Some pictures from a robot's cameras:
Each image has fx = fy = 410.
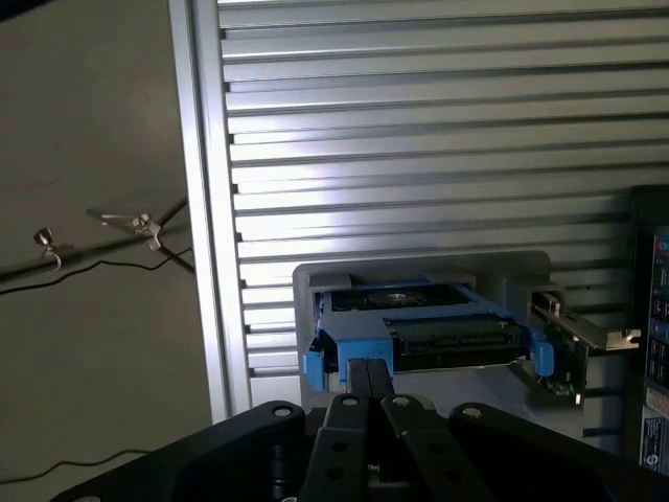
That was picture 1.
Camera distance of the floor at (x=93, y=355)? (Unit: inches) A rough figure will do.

49 inches

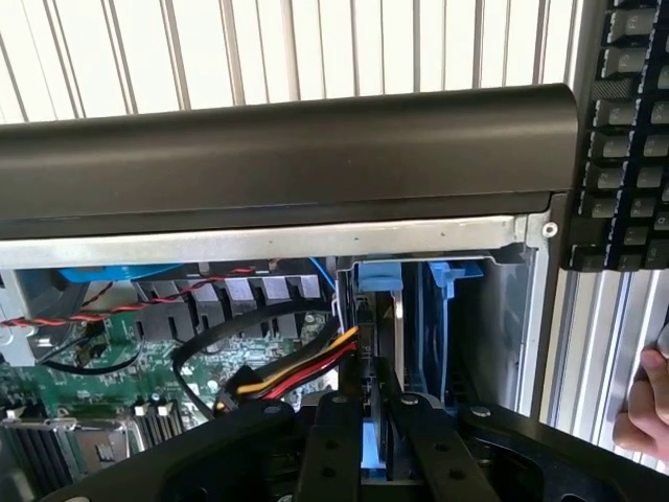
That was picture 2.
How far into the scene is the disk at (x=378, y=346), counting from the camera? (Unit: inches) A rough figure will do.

7 inches

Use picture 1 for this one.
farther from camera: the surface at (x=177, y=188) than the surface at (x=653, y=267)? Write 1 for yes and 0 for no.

1

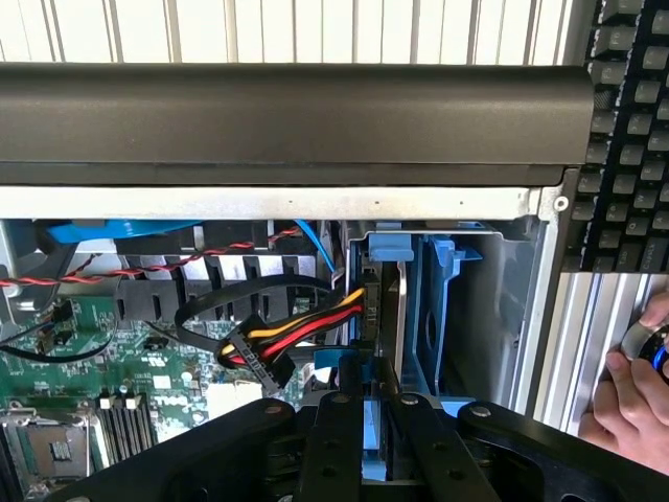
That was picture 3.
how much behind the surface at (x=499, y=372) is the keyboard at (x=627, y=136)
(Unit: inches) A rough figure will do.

3 inches

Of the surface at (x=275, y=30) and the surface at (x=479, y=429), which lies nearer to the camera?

the surface at (x=479, y=429)

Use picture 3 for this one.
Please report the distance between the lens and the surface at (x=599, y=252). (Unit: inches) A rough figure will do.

11 inches

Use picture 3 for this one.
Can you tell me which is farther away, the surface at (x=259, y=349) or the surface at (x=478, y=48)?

the surface at (x=478, y=48)

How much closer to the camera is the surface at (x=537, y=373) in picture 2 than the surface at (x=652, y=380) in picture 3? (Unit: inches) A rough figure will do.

7 inches

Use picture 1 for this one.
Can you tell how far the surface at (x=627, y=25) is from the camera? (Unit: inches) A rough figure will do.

13 inches

